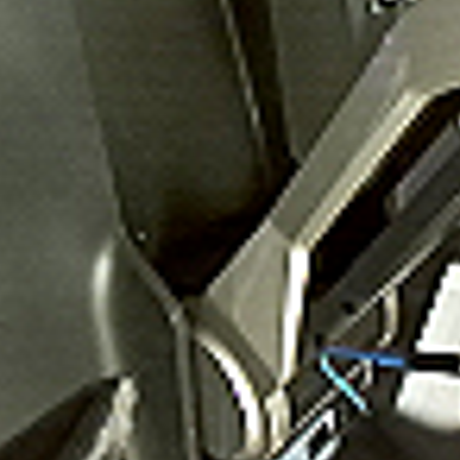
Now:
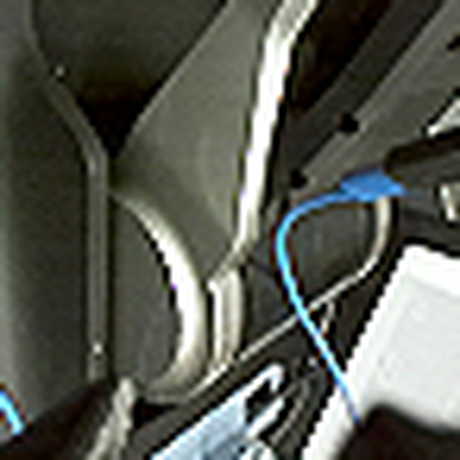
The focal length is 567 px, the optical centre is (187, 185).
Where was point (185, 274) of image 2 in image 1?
[248, 394]
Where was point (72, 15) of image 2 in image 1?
[143, 192]
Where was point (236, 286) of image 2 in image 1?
[283, 397]
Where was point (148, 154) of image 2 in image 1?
[211, 306]
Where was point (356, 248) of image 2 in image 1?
[374, 335]
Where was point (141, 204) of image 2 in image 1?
[211, 338]
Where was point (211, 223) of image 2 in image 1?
[260, 355]
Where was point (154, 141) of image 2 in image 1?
[215, 298]
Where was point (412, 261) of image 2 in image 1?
[453, 277]
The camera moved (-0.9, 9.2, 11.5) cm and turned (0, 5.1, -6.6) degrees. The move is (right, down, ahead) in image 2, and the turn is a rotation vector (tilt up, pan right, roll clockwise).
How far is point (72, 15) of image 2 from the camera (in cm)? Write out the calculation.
Same point in image 1: (143, 192)
Lens distortion: small
Corrected for the turn = (143, 192) rotated by (0, -5.1, 6.6) degrees = (91, 184)
Shift in y = 184 − 15 = 169 px
Pixels from centre = 184 − 185 = -1 px
Depth = (focal length × move down − pixels from centre × move ahead) ÷ shift = (567 × 9.2 − (-1) × 11.5) ÷ 169 = (5216.4 − (-11.5)) ÷ 169 = 5227.9 ÷ 169 = 30.9 cm
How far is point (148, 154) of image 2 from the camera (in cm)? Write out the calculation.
Same point in image 1: (211, 306)
Lens distortion: small
Corrected for the turn = (211, 306) rotated by (0, -5.1, 6.6) degrees = (147, 305)
Shift in y = 305 − 154 = 151 px
Pixels from centre = 305 − 185 = 120 px
Depth = (focal length × move down − pixels from centre × move ahead) ÷ shift = (567 × 9.2 − 120 × 11.5) ÷ 151 = (5216.4 − 1380) ÷ 151 = 3836.4 ÷ 151 = 25.4 cm
